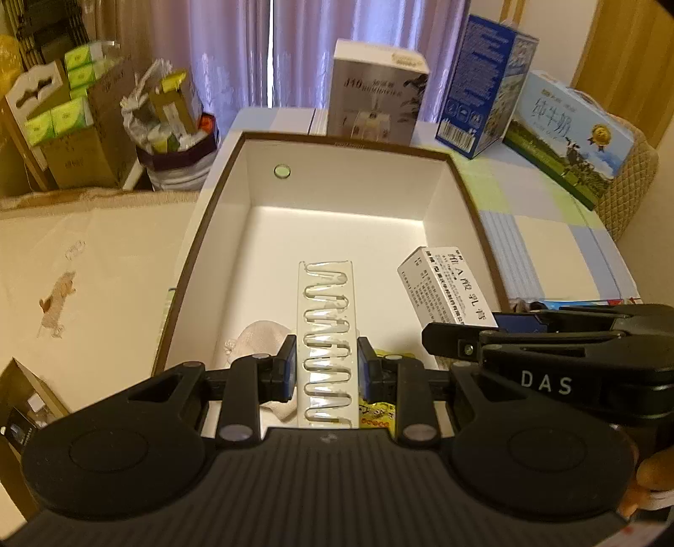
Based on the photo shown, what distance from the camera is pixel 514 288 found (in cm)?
37.1

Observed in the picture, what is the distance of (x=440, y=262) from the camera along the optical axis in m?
0.185

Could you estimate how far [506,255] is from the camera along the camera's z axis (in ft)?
1.328

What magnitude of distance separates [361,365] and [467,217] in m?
0.226

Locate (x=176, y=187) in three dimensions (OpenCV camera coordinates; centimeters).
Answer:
(-51.8, -26.7, 95.4)

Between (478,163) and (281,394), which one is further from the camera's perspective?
(478,163)

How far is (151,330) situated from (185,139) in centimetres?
63.7

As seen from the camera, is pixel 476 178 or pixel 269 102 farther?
pixel 269 102

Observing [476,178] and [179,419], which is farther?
[476,178]

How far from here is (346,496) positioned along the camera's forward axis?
43 millimetres

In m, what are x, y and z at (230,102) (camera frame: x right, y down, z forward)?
(-0.499, -0.832, 1.378)

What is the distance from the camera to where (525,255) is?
0.410 meters

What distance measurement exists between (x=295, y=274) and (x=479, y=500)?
0.322 meters

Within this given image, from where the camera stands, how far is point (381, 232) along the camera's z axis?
40.3 cm

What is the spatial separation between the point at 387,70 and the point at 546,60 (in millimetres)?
634

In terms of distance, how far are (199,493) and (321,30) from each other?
1.510 meters

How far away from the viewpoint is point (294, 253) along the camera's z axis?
1.213 ft

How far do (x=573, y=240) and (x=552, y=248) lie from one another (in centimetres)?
8.3

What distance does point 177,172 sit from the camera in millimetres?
924

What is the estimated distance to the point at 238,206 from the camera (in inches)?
13.58

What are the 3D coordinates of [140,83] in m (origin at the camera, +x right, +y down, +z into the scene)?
(-0.612, -0.594, 0.751)

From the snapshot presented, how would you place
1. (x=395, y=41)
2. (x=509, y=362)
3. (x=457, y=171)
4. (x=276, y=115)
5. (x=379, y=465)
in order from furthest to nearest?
(x=395, y=41)
(x=276, y=115)
(x=457, y=171)
(x=509, y=362)
(x=379, y=465)

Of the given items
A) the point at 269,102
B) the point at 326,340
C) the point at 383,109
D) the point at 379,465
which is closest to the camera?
the point at 379,465
